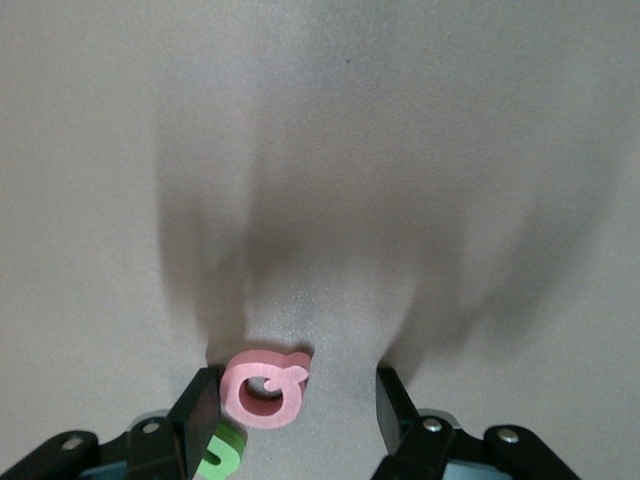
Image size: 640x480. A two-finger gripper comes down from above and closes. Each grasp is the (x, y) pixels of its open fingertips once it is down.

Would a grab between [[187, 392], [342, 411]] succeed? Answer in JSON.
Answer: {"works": true}

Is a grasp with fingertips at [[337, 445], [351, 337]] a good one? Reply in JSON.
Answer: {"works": false, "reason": "misses"}

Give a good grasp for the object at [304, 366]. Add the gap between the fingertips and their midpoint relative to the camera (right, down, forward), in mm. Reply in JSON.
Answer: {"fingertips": [[202, 382], [335, 393]], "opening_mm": 56, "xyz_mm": [-23, 61, 161]}

